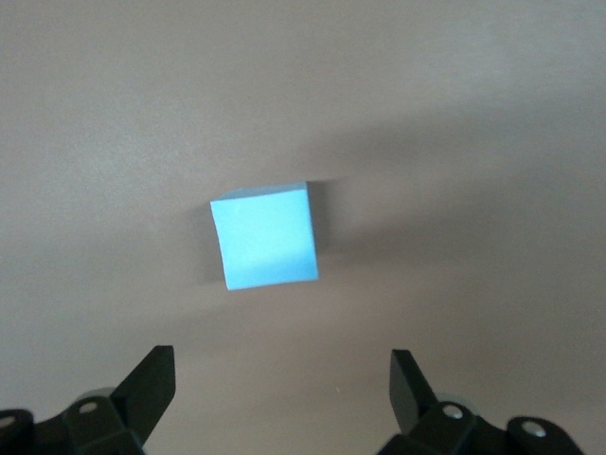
Compared with the jaws, is the blue block located at 264,235 on the left or the right?
Answer:
left
Find how much the blue block located at 264,235 is above or below the end effector axis, per the wrist camera.
Answer:
5.3 centimeters up
